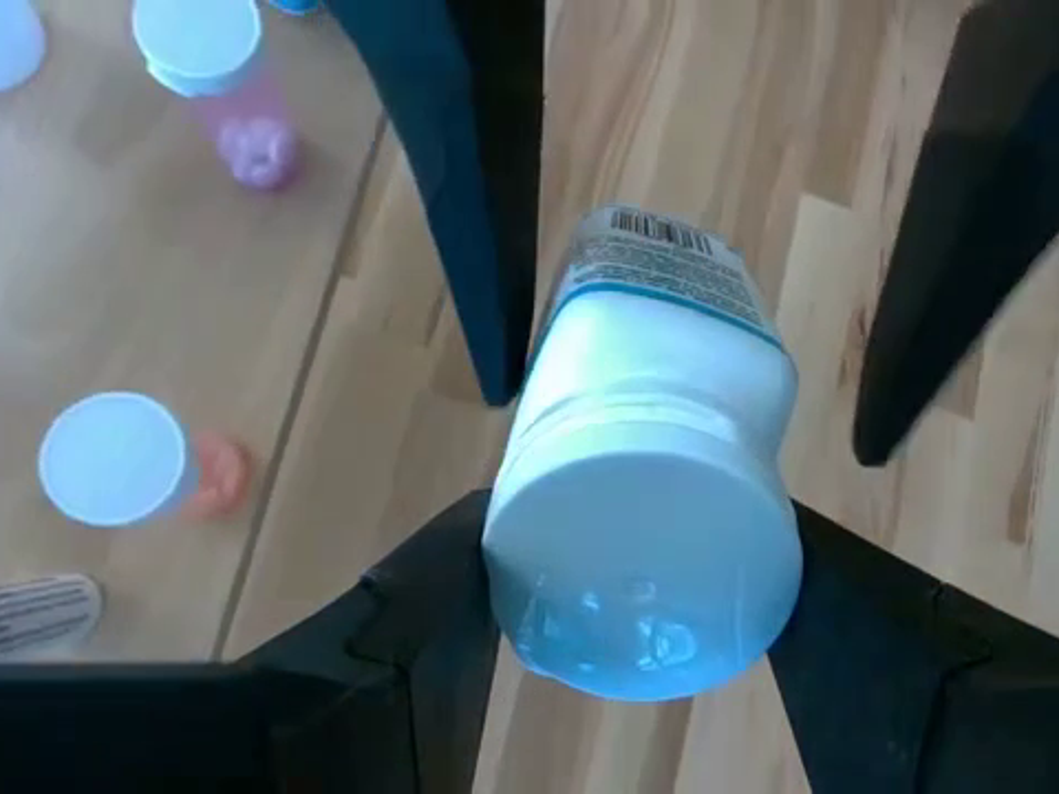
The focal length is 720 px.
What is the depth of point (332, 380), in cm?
34.9
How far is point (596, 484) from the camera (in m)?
0.08
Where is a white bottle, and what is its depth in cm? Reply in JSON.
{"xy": [640, 541], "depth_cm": 8.4}
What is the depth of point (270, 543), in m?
0.33
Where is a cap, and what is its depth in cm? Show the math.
Location: (120, 473)
Endpoints: (93, 395), (135, 520)
Apparent size = √((135 − 93)² + (520 − 395)²) = 132 px
Physical size ≈ 2.6 cm
Distance from the camera = focal length × physical size ÷ apparent size = 720 × 2.6 ÷ 132 = 14.2 cm
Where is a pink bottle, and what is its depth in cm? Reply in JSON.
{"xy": [199, 34], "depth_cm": 15.6}
